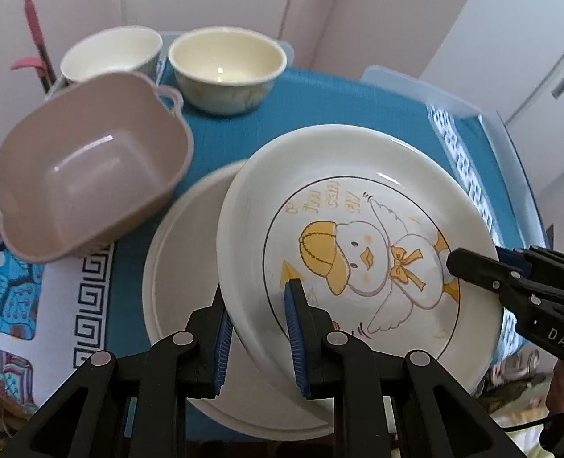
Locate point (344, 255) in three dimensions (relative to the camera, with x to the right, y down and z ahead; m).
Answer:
(0.034, 0.014, 0.143)

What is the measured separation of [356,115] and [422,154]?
0.174m

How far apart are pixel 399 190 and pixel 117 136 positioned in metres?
0.235

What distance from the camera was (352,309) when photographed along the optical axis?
133 mm

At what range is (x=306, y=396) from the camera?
0.224ft

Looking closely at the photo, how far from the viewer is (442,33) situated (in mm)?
354

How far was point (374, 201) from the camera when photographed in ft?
0.528

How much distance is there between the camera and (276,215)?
0.454 feet

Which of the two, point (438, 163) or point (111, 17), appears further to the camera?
point (111, 17)

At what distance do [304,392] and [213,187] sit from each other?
0.471 feet

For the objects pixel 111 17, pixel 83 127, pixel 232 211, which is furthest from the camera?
pixel 111 17

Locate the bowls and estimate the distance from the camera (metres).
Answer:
(228, 63), 0.262 metres

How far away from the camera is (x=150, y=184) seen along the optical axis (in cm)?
19.4

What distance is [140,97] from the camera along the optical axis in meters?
0.181

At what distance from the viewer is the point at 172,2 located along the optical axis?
77.9 centimetres

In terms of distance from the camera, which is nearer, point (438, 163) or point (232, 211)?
point (232, 211)

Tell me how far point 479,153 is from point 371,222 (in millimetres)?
402

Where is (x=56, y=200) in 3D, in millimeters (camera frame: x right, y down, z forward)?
(-188, -24, 170)
